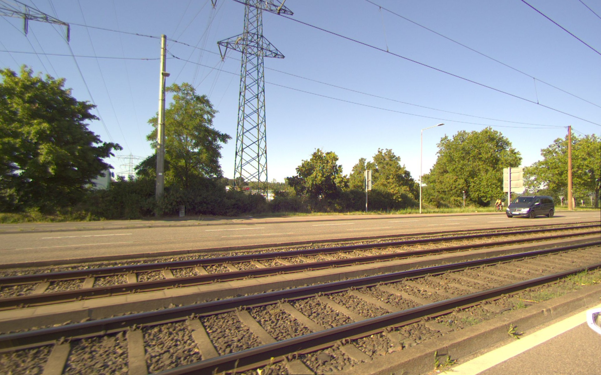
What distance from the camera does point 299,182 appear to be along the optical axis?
27356mm

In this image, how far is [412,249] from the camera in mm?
8525

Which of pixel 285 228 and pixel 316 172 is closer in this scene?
pixel 285 228

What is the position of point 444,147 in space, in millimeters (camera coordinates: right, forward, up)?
(30296, 65870, 8681)

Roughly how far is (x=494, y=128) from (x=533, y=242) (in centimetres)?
5951

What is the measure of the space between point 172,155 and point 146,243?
639 inches

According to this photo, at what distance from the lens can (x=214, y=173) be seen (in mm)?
24000

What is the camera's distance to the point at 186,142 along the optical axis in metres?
21.5

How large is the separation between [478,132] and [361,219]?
52473mm

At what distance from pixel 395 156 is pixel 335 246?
39.5 metres

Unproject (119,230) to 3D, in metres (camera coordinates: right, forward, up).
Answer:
(-7.82, 13.13, -1.67)

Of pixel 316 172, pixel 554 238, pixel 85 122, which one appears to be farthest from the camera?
pixel 316 172

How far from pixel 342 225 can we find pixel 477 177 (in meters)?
57.5

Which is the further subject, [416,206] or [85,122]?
[416,206]

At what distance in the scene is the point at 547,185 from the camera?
218 feet

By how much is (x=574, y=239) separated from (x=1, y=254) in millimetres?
18025

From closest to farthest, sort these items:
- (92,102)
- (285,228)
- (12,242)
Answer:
(12,242) → (285,228) → (92,102)

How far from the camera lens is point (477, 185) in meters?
61.3

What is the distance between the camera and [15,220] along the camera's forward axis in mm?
15693

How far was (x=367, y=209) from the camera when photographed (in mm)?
28919

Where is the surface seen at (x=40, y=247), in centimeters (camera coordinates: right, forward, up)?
(-727, 854, -154)

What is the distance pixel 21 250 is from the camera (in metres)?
7.96

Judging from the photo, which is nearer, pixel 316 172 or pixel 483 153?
pixel 316 172
